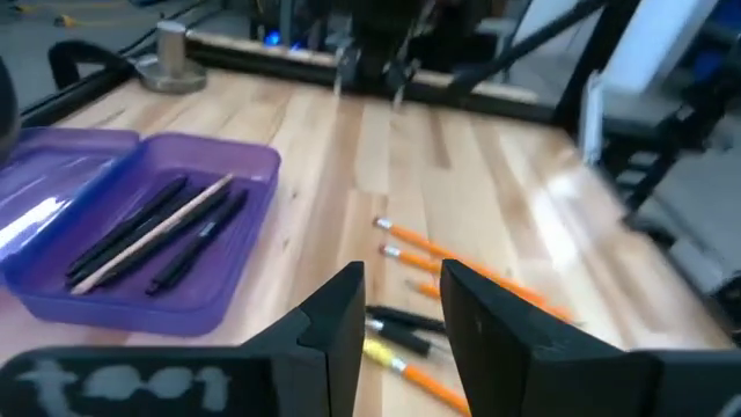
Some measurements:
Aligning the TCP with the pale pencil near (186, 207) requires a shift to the left.
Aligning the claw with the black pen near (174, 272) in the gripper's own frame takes 16.2 centimeters left and 8.5 centimeters down.
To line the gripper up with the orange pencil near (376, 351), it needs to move 0.8 centimeters left.
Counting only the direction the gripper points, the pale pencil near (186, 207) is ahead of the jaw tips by 22.8 centimeters.
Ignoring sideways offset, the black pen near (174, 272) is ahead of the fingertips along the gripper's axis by 15.4 centimeters.
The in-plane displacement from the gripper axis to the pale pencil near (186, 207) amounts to 18.2 centimeters left and 5.8 centimeters down.
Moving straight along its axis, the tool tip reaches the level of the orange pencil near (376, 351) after 11.9 centimeters.
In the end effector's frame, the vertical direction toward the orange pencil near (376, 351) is down.
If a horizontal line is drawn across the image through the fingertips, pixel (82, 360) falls below it.
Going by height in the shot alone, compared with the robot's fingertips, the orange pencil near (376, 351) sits lower.
